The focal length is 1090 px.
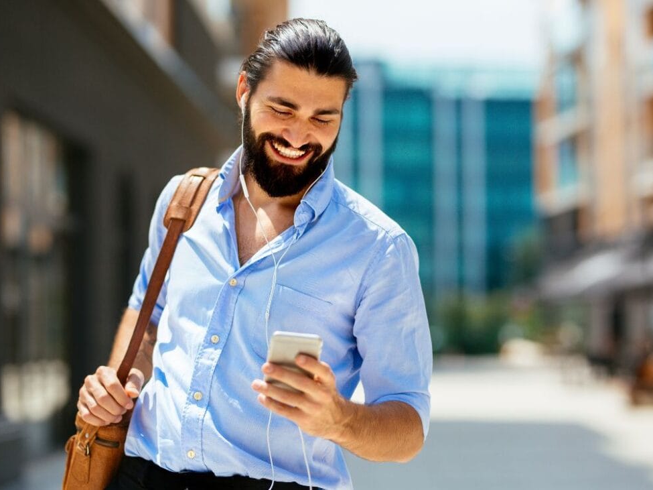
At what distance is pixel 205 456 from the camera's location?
2.31 metres

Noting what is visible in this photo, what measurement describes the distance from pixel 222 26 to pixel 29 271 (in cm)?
1578

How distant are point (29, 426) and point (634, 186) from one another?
1037 inches

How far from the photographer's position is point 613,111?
3648 centimetres

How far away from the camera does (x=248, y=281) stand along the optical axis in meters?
2.38

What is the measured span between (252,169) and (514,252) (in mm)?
76280

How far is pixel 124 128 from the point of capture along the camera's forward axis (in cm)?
1496

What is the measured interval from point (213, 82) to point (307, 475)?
22564 millimetres

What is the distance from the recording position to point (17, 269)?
10886 mm

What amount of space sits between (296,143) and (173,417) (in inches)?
25.8

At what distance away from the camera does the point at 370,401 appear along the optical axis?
233 centimetres

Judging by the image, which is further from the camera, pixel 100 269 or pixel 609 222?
pixel 609 222

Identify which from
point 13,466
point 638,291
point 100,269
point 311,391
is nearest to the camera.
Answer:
point 311,391

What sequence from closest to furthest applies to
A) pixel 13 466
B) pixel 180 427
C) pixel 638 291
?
pixel 180 427, pixel 13 466, pixel 638 291

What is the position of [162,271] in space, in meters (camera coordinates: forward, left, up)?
(2.60, 0.39, -0.06)

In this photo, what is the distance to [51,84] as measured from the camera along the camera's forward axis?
11.2 m

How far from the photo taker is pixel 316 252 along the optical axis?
7.79 feet

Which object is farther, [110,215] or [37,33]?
[110,215]

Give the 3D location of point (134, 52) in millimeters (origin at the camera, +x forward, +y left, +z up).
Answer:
(14535, 2559, 2559)

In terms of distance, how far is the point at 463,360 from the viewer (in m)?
54.4

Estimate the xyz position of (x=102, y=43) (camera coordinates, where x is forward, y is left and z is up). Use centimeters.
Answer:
(1335, 274, 246)

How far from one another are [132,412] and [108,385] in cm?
14

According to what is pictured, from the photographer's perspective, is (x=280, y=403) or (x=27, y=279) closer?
(x=280, y=403)
